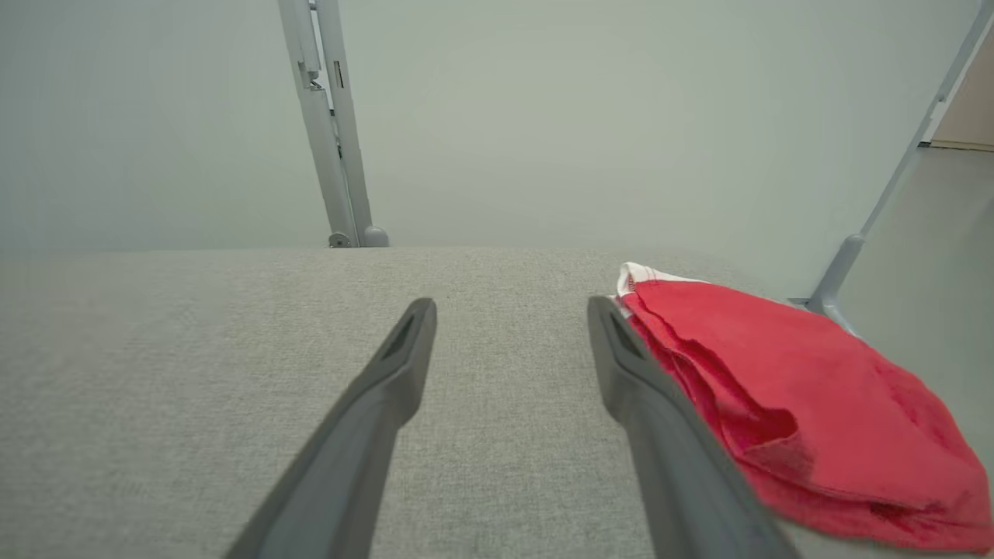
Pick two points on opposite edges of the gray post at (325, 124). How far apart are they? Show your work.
Physical size ≈ 7.6 cm
Edge pixels: (306, 128), (355, 118)
Size in pixels = √((355 − 306)² + (128 − 118)²) = 50 px
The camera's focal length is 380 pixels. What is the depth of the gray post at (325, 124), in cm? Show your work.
Depth = focal length × physical size / size in pixels = 380 × 7.6 / 50 = 57.8 cm
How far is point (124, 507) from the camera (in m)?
0.159
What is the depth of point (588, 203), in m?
0.687
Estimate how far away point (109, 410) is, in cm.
19.8
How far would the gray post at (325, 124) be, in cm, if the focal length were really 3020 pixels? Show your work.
Depth = focal length × physical size / size in pixels = 3020 × 7.6 / 50 = 459.0 cm
